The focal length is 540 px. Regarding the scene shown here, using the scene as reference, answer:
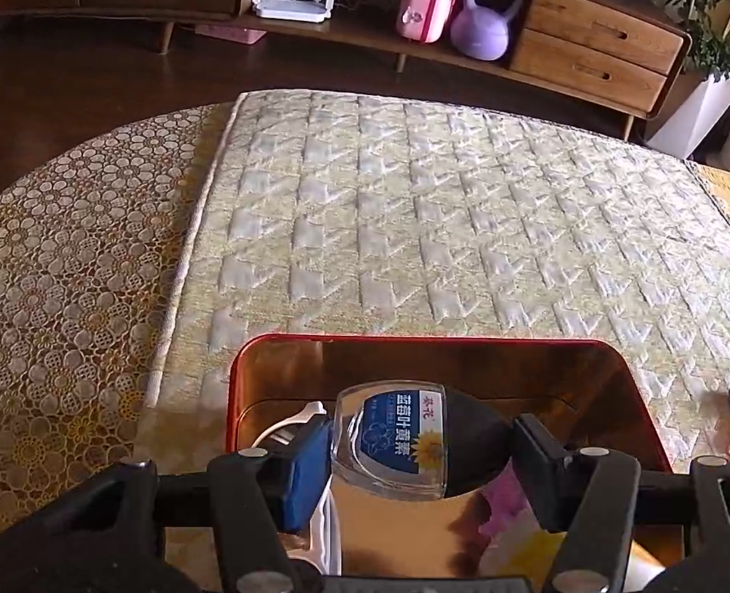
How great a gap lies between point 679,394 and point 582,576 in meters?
0.312

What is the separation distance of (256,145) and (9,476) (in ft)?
0.977

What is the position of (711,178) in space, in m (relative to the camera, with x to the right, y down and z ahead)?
(0.419, -0.147, 0.550)

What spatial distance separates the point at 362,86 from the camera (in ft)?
5.148

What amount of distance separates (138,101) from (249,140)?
3.851 feet

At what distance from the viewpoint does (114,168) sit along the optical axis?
389 millimetres

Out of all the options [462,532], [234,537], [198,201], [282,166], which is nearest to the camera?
[234,537]

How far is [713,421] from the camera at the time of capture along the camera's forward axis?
11.79 inches

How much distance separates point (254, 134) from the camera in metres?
0.419

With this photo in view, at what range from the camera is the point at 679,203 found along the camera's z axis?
0.489 m

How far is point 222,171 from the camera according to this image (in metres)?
0.387

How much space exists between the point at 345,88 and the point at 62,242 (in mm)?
1361

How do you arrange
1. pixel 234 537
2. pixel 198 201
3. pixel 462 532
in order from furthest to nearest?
pixel 198 201 > pixel 462 532 > pixel 234 537

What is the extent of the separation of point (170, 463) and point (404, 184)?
27.6cm

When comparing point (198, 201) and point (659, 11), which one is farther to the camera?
point (659, 11)

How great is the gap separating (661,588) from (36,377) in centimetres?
30.2

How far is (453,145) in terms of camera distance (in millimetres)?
465

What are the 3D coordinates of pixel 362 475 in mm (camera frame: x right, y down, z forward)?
(-1, 47, 138)

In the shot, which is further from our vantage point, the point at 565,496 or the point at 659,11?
the point at 659,11

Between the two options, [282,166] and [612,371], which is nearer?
[612,371]

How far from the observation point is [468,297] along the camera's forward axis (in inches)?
13.50

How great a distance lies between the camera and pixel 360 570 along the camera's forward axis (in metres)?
0.216

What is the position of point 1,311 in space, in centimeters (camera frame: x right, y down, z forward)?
(-22.8, 0.9, 28.2)
